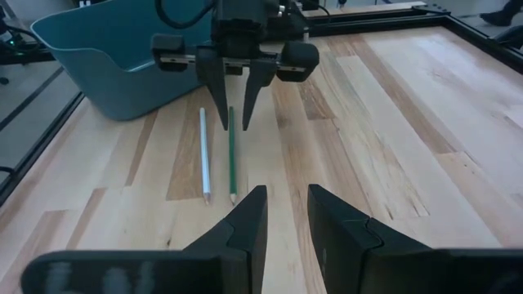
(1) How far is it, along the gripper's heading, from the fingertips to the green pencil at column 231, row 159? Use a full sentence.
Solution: The fingertips would draw even with the green pencil at column 231, row 159 after a forward move of 20.1 cm.
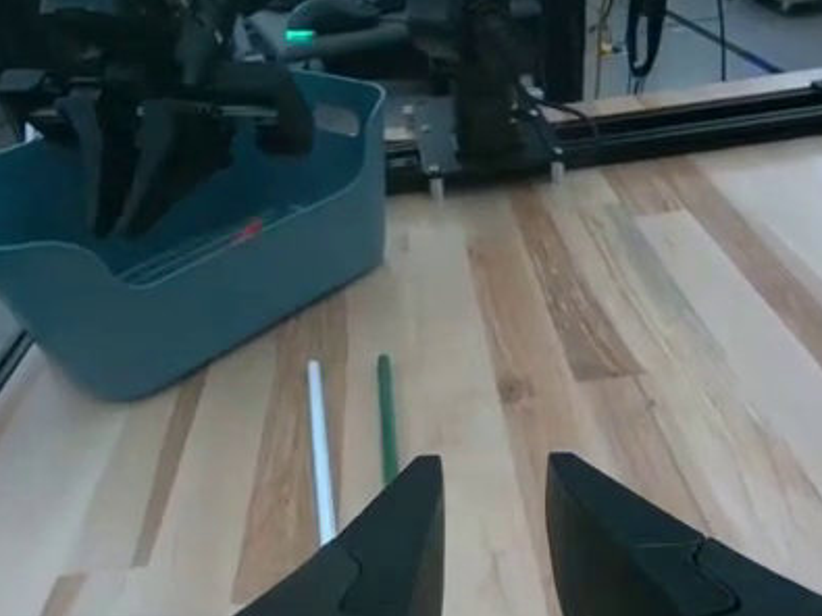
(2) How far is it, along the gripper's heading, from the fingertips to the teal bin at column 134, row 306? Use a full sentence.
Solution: The fingertips would draw even with the teal bin at column 134, row 306 after a forward move of 26.0 cm.
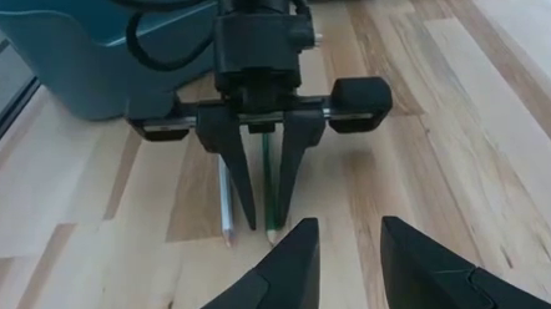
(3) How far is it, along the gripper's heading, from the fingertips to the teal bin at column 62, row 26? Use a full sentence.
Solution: The fingertips would draw even with the teal bin at column 62, row 26 after a forward move of 23.3 cm.
